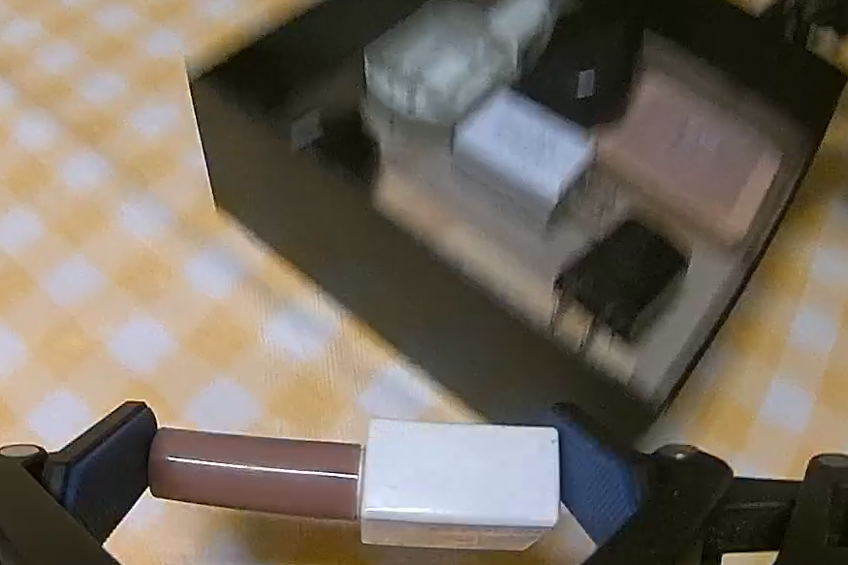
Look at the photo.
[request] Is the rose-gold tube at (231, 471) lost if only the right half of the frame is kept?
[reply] Yes.
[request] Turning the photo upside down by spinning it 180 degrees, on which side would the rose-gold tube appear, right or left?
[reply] Right.
